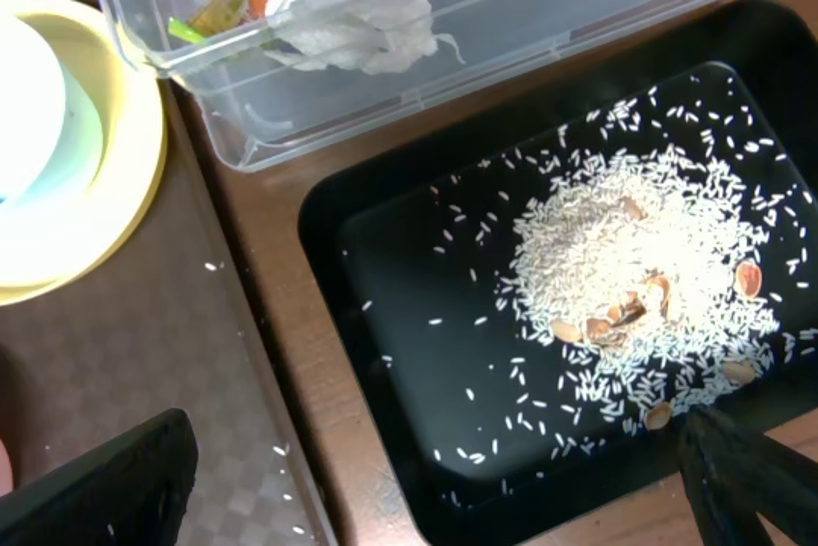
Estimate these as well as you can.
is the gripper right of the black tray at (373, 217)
Yes.
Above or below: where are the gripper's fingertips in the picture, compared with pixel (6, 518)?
Above.
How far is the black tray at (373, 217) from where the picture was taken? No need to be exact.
Around 27 centimeters.
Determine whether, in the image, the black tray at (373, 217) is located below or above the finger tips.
Above.
